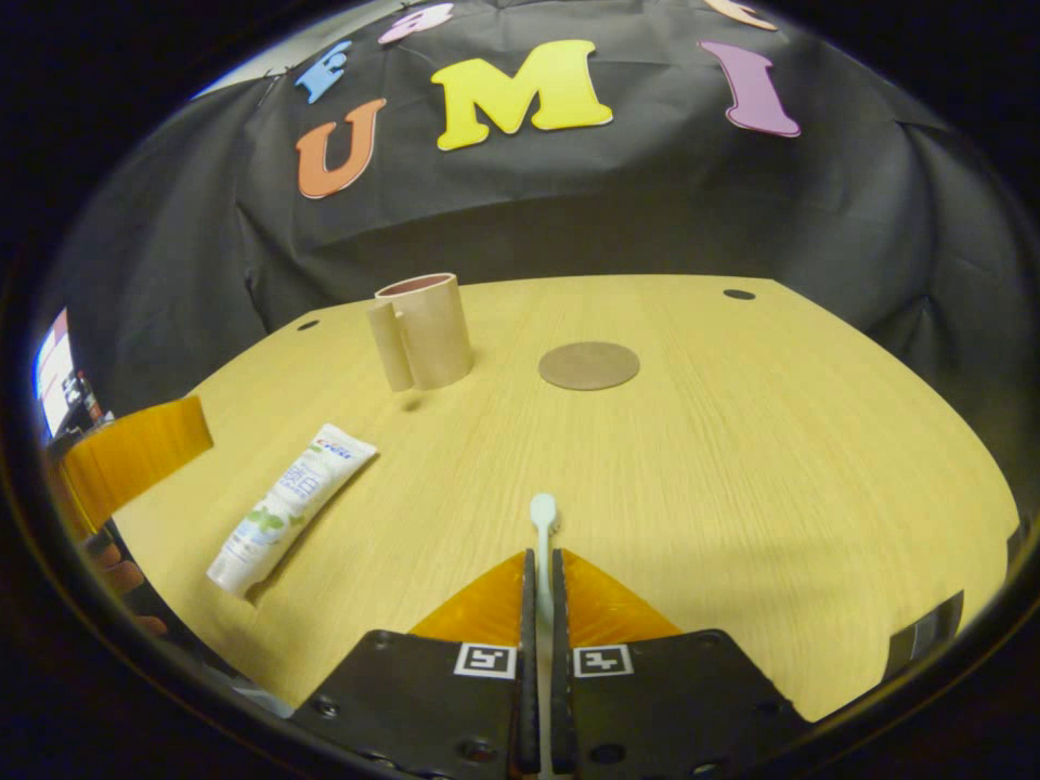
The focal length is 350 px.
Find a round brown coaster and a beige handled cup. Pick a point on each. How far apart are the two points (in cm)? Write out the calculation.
Round brown coaster: pixel (588, 364), depth: about 30.5 cm
Beige handled cup: pixel (415, 315), depth: about 25.3 cm
Difference across the image: about 14.6 cm
Depth difference = 30.5 - 25.3 = 5.2 cm
Total distance = sqrt(difference across the image^2 + depth difference^2) = sqrt(14.6^2 + 5.2^2) = 15.5 cm
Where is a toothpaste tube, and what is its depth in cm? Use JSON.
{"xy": [338, 453], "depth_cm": 20.0}
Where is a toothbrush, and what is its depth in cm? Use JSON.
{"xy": [541, 507], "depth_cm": 16.4}
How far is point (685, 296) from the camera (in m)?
0.48
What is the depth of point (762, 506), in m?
0.15
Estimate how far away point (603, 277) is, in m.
0.60
